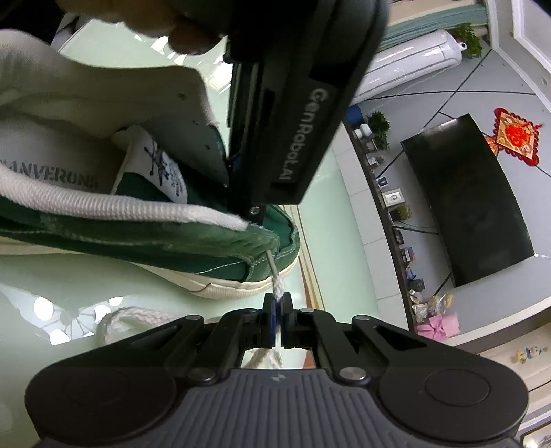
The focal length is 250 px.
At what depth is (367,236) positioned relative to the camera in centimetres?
188.2

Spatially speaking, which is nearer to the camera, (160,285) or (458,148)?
(160,285)

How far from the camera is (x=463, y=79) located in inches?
68.86

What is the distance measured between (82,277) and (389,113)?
269.8 cm

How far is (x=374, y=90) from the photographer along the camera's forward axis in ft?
6.825

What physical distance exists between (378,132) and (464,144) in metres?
0.835

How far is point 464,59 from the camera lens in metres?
1.723

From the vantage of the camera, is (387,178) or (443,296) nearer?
(443,296)

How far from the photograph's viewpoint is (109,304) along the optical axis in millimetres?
165

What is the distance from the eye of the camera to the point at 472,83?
5.537 ft

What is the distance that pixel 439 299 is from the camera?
1721mm

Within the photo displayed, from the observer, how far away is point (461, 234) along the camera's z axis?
5.433ft

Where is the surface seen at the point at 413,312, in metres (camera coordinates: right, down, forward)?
(1.022, 0.553, 1.712)

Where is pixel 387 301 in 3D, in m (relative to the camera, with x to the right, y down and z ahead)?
(0.806, 0.451, 1.741)

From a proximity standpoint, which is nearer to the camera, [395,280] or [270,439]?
[270,439]

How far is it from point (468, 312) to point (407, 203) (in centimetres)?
107.9

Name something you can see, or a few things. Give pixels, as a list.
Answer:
- shoe [207, 241]
- white lace [277, 285]

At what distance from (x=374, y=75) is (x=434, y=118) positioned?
0.690 m
